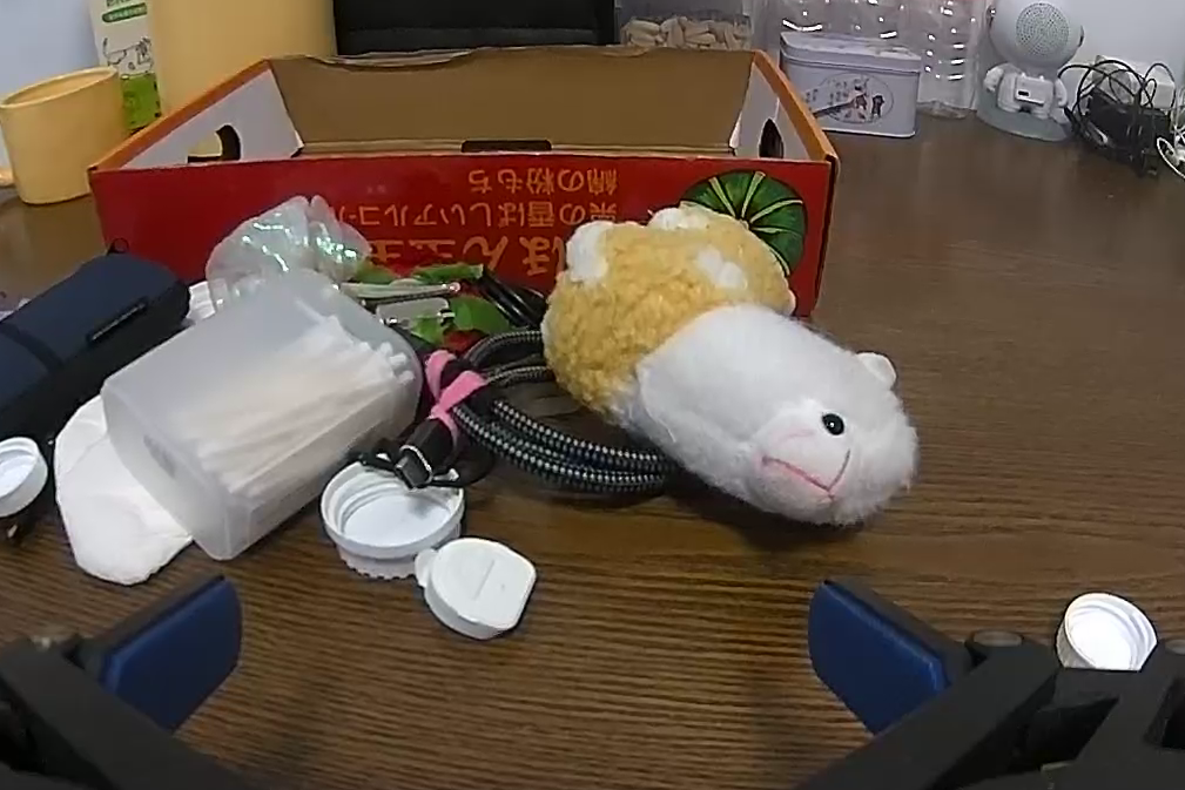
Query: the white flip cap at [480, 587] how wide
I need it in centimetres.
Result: Around 3cm.
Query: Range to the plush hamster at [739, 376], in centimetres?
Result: Around 23cm.
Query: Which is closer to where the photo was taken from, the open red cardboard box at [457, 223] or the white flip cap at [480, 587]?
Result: The white flip cap.
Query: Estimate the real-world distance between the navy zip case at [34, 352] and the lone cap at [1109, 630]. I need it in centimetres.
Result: Around 37cm.
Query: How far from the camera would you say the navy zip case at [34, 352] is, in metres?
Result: Around 0.29m.
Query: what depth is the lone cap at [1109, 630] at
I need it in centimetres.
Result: Around 19cm.
